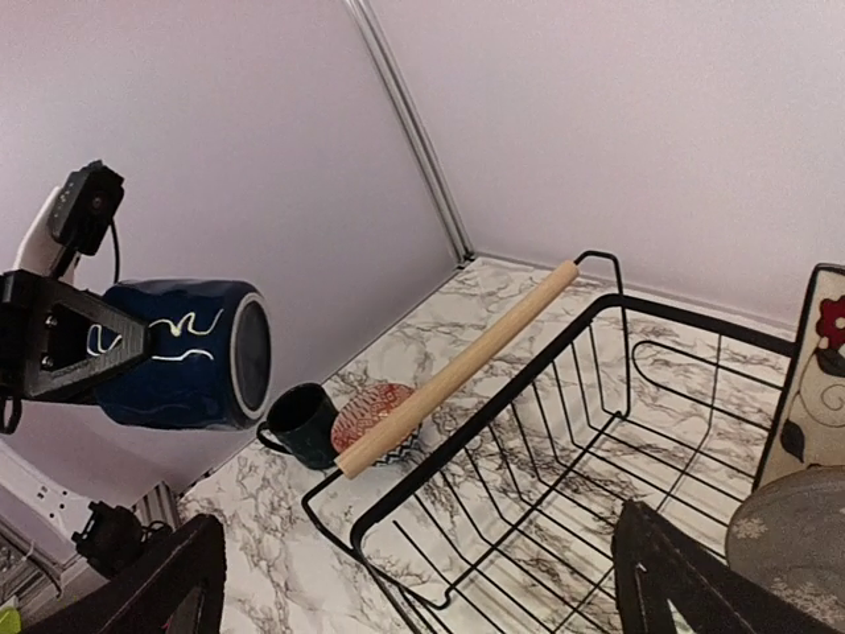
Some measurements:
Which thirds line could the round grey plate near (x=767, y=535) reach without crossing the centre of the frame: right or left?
right
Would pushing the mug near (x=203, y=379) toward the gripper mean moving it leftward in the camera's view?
no
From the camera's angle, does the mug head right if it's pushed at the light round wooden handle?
yes
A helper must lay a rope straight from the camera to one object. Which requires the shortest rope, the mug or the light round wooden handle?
the mug
